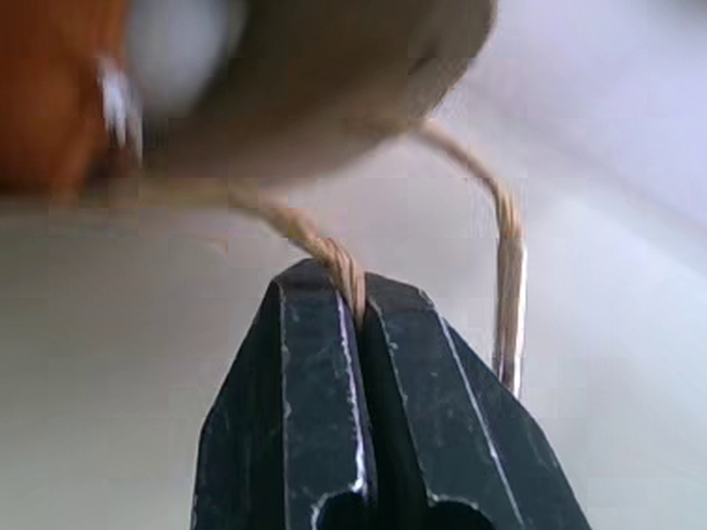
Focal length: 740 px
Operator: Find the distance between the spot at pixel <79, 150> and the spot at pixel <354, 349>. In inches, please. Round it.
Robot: 4
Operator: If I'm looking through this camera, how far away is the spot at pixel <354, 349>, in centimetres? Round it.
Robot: 7
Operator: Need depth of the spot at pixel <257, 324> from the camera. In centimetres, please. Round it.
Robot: 8
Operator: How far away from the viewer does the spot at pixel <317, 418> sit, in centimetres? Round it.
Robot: 6
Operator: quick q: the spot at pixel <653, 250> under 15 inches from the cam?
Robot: yep
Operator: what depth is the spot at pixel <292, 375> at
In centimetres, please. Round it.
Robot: 7
